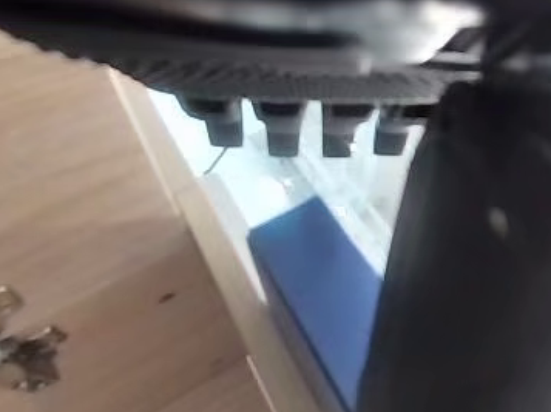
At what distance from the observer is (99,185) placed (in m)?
0.198

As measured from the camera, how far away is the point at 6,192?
0.592 ft

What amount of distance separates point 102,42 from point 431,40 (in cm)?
3.9

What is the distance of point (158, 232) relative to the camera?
23.5cm

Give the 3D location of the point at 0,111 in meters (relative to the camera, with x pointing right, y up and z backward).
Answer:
(-0.088, 0.030, -0.158)

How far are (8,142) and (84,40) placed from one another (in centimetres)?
12.9

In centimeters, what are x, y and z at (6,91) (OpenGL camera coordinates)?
(-8.4, 3.6, -15.4)

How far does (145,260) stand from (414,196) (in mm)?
206

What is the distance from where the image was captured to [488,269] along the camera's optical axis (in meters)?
0.048

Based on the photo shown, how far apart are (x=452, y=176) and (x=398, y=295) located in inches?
0.66

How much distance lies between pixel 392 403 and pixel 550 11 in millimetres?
49

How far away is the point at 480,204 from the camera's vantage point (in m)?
0.051

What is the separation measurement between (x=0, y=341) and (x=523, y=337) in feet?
0.816

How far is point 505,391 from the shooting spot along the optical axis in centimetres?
4.6

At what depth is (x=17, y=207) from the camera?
188 millimetres

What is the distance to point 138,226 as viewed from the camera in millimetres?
225

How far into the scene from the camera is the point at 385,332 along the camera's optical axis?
61 mm

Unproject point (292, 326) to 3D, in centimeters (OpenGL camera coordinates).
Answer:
(0.7, -5.0, -19.3)
